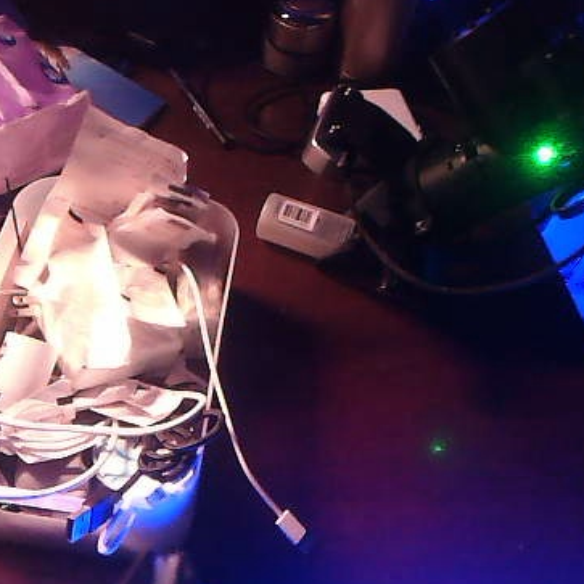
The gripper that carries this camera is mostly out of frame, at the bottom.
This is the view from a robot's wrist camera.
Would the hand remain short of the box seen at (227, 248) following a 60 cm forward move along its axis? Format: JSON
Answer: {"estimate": false}
